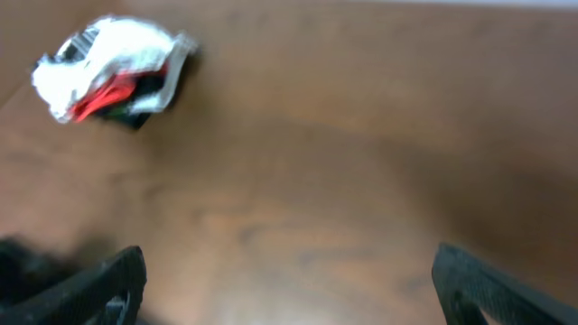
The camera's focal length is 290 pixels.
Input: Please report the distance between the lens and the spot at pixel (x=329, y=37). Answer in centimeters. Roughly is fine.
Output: 60 centimeters.
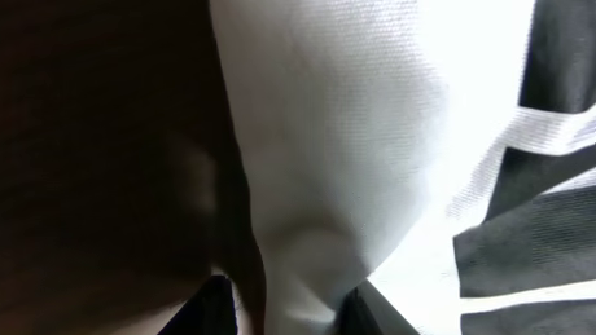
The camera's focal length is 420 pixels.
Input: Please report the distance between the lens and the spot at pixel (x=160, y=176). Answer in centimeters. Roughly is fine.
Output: 9 centimeters.
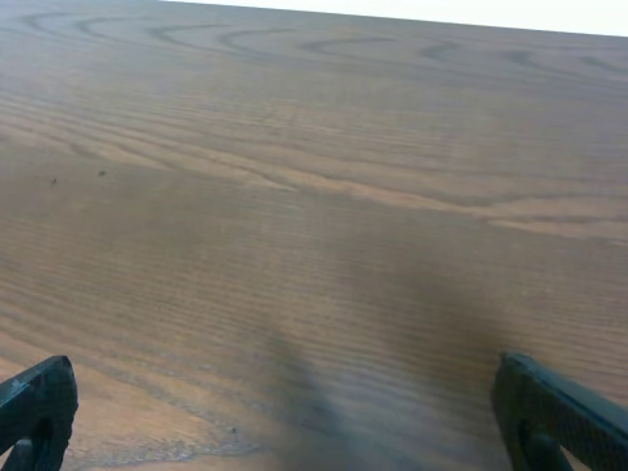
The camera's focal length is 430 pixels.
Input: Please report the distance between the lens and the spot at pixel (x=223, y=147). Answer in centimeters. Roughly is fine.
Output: 36 centimeters.
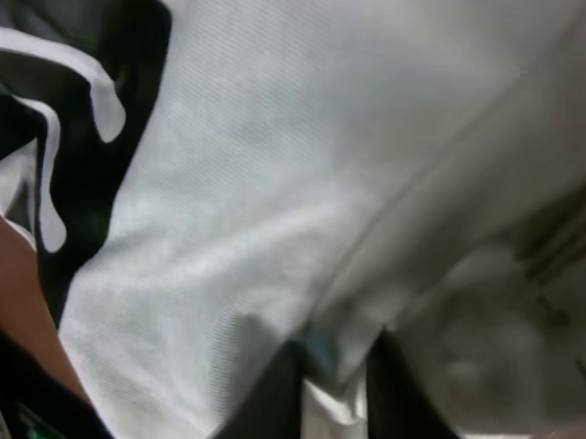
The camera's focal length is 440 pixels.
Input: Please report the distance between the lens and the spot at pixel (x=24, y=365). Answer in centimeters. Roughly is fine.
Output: 32 centimeters.
